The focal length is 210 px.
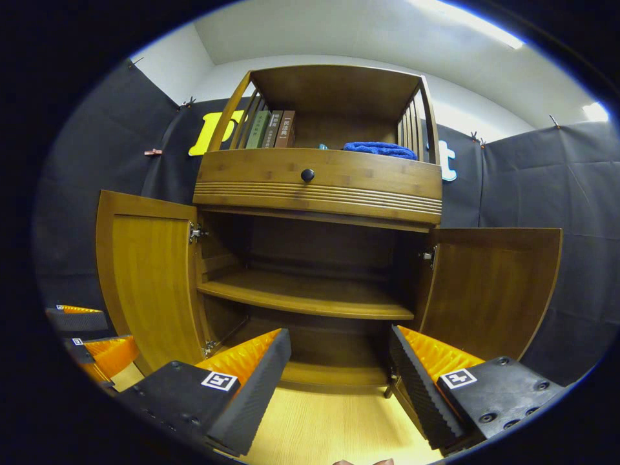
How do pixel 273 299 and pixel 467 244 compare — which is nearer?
pixel 467 244

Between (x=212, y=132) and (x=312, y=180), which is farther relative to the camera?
(x=212, y=132)

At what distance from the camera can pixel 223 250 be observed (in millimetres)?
599

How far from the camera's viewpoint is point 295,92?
62.1 centimetres

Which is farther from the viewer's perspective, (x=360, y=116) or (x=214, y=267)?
(x=360, y=116)

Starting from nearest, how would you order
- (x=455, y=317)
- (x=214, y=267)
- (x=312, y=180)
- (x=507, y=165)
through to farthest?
(x=455, y=317) < (x=312, y=180) < (x=214, y=267) < (x=507, y=165)

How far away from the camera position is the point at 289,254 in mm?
794

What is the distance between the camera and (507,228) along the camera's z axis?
0.576ft

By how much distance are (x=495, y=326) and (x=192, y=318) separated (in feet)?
2.056

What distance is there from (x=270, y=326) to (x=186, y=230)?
1.932ft

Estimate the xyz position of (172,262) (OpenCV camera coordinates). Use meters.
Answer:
(-0.305, 0.070, 0.379)

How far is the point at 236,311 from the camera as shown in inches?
27.41

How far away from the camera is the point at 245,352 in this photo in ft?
0.340

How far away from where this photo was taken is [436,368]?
0.068 metres

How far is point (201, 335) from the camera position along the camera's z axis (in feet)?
1.509

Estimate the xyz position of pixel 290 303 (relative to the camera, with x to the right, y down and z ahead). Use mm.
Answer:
(-48, 186, 458)

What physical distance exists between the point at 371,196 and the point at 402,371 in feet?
1.136

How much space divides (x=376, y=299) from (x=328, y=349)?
0.344m

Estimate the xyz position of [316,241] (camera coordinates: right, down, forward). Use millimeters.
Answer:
(25, 40, 784)

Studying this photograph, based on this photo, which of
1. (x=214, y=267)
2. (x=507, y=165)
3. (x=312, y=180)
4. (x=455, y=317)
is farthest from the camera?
(x=507, y=165)

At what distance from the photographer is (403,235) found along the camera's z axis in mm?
586

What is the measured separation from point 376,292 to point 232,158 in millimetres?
554

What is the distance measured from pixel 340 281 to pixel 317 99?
793 mm
